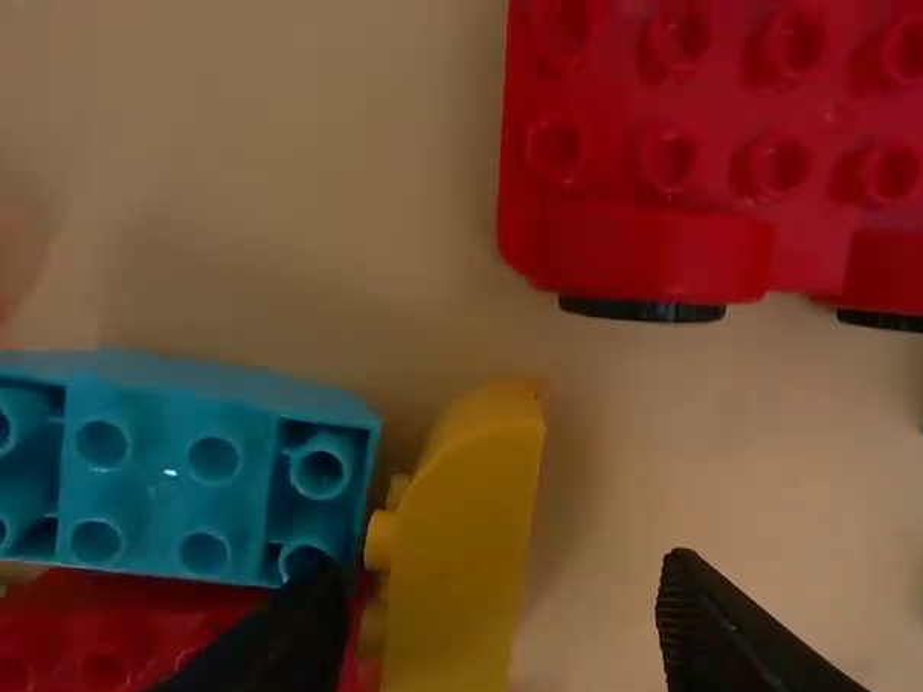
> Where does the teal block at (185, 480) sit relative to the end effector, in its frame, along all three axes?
48 mm left; 19 mm up; 2 mm forward
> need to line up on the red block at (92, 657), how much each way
65 mm left; 9 mm down
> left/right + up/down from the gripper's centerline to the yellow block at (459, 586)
7 mm left; 6 mm up
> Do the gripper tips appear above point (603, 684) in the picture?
yes
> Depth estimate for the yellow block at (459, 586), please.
87 mm
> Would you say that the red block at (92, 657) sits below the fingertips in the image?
yes
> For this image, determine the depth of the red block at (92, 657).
93 mm
